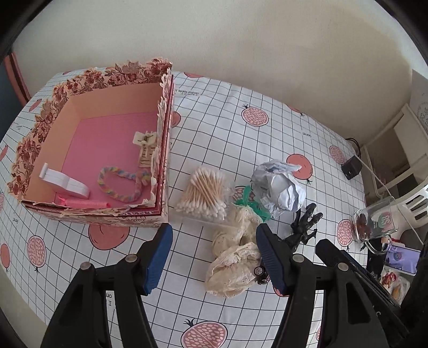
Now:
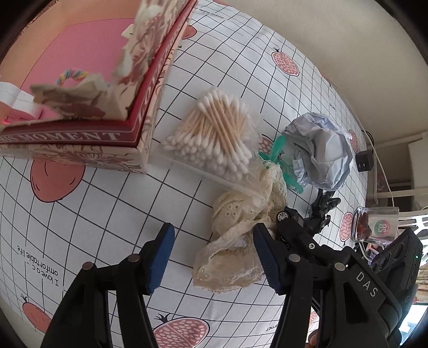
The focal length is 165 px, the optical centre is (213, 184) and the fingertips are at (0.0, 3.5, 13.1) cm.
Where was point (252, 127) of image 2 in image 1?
[226, 186]
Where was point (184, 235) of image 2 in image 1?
[197, 261]
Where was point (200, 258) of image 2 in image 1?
[208, 274]
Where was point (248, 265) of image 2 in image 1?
[239, 274]
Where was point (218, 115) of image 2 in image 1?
[202, 185]
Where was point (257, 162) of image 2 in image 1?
[232, 207]
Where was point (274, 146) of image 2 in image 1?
[244, 193]
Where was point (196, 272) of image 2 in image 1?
[206, 283]
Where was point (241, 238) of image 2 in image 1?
[232, 257]
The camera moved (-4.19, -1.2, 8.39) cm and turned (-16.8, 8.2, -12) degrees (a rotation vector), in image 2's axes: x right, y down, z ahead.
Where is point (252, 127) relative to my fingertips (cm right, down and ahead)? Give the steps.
In image 1: (226, 186)
Lens distortion: small
With the camera's turn undone = (226, 186) rotated by (16.8, -8.2, 12) degrees = (207, 137)
Shift in x = 207 − 252 = -45 px
Pixels from centre = 207 − 213 = -6 px
Depth = (focal length × move right − pixels from centre × move ahead) / shift = (165 × (-4.19) − (-6) × 8.39) / (-45) = (-691.35 − (-50.34)) / (-45) = -641.01 / (-45) = 14.2 cm
Right of the camera ≈ 3.6 cm
Down from the camera ≈ -5.2 cm
Offset = (right, down, depth) − fingertips = (3.6, -5.2, 14.2) − (0.0, 3.5, 13.1) = (3.6, -8.7, 1.1) cm
If I closed now, would that point be between the fingertips? no
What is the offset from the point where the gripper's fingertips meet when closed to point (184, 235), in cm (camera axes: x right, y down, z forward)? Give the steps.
In image 1: (197, 261)
Lens distortion: too large to triangulate
Estimated depth ≈ 13.6 cm
Right of the camera ≈ -2.5 cm
Down from the camera ≈ 4.4 cm
Offset = (right, down, depth) − fingertips = (-2.5, 4.4, 13.6) − (0.0, 3.5, 13.1) = (-2.5, 0.9, 0.5) cm
If I closed now, would that point be between the fingertips? maybe
